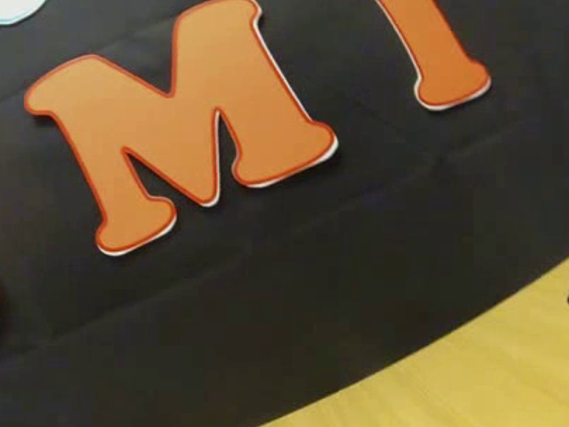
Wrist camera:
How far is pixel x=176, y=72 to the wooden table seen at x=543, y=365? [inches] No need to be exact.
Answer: Pixel x=176, y=72 and the wooden table seen at x=543, y=365 sit about 27 in from each other.
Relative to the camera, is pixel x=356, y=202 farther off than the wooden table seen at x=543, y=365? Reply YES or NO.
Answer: YES
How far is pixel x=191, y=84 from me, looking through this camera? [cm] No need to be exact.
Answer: Pixel x=191, y=84 lies at roughly 60 cm from the camera.
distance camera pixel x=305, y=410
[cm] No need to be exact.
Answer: From where the picture was taken, pixel x=305, y=410 is about 67 cm away.
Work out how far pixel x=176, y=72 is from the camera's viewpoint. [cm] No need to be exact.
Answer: The estimated depth of pixel x=176, y=72 from the camera is 60 cm.
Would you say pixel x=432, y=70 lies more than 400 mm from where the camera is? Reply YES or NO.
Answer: YES
